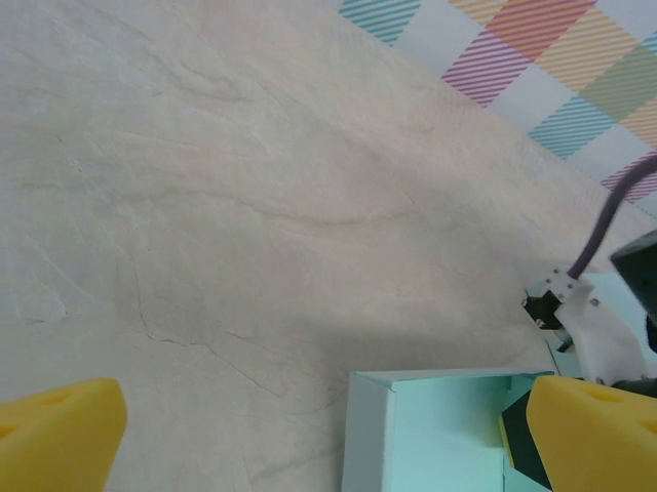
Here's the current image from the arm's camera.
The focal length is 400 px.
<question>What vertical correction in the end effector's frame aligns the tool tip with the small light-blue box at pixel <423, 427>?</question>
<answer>down: 6.2 in</answer>
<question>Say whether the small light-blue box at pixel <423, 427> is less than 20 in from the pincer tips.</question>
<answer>yes</answer>
